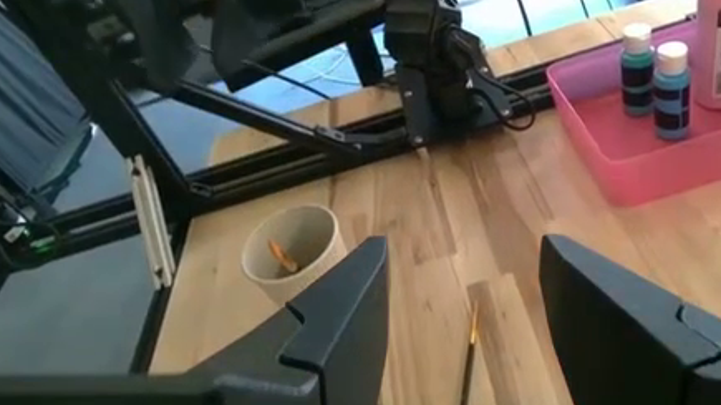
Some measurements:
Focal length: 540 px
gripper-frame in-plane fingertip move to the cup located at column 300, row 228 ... Left by 12 centimeters; down by 16 centimeters
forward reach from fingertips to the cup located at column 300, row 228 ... 32 centimeters
